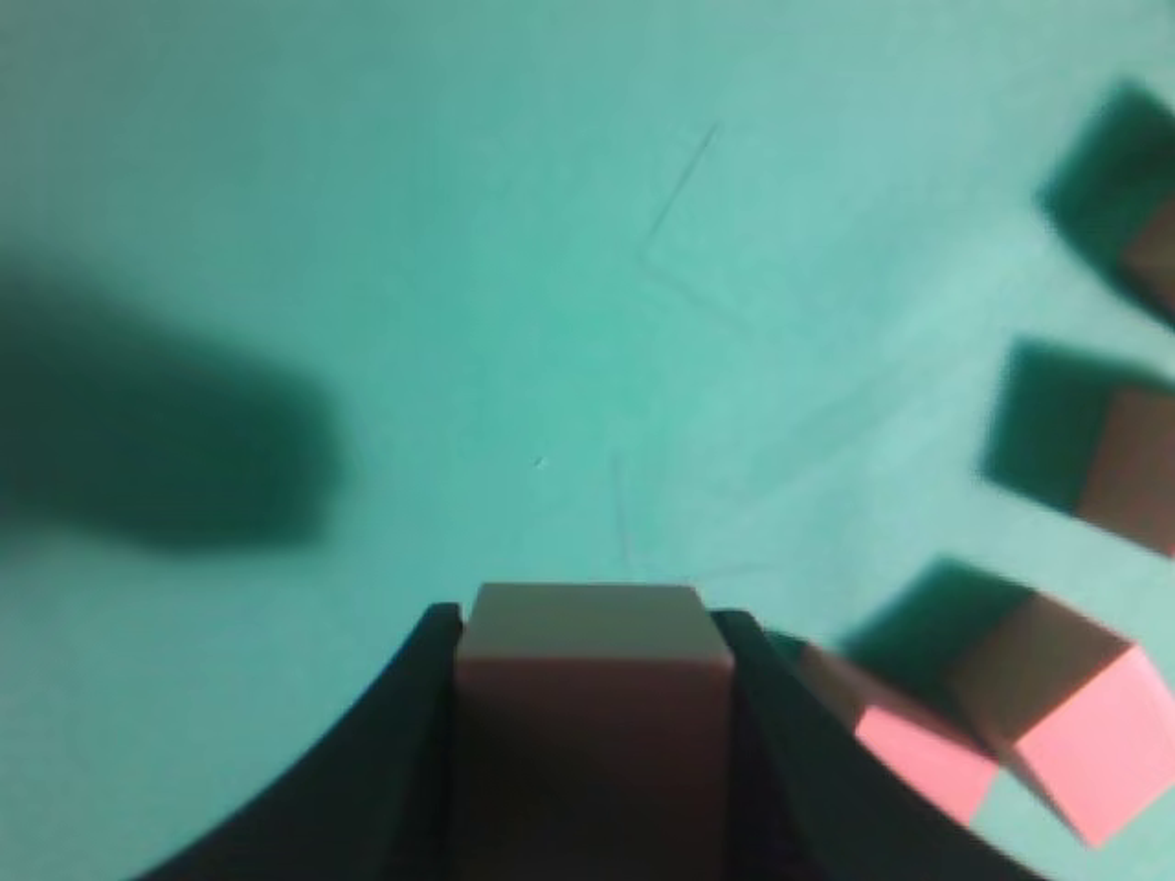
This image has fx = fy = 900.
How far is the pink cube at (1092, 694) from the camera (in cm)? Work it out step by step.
Real size ≈ 3.2 cm
Edges: (1017, 770), (1139, 648)
Size in the image = sqrt((1139 - 1017)^2 + (770 - 648)^2) = 173 px
Distance from the camera = focal length * real size / size in the image = 900 * 3.2 / 173 = 16.6 cm
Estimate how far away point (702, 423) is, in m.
0.18
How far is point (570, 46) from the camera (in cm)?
17.0
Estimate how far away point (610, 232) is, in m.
0.17
